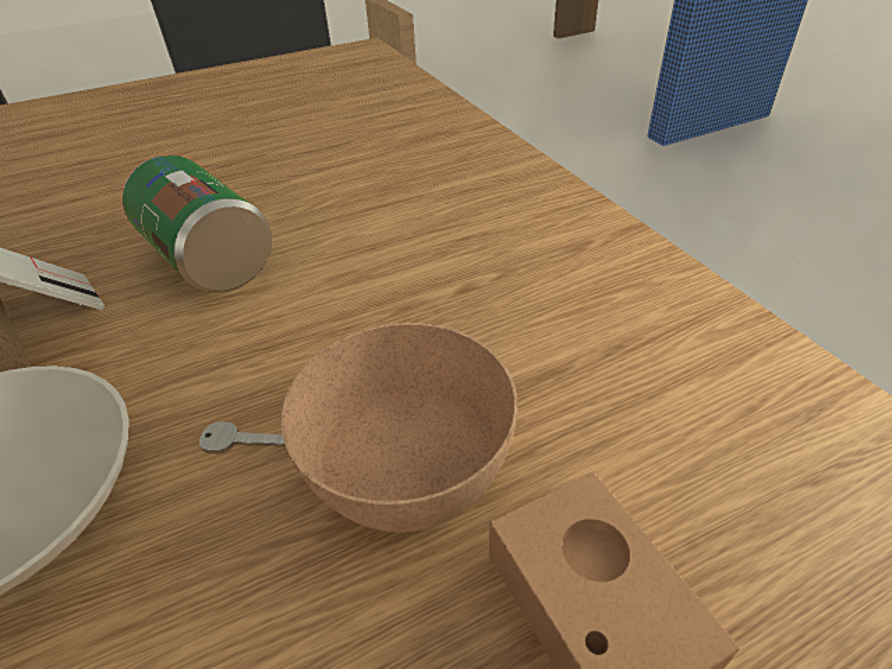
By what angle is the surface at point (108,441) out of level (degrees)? 44
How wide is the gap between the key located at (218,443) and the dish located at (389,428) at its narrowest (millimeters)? 18
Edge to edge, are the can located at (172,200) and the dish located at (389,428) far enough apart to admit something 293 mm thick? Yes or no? No.
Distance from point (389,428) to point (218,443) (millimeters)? 99
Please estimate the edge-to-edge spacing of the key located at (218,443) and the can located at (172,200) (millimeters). 124
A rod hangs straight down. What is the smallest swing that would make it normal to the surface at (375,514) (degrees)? 82
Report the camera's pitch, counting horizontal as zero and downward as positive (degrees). 42
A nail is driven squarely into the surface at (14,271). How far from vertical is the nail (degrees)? 48
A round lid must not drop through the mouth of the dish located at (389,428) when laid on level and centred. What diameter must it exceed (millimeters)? 117
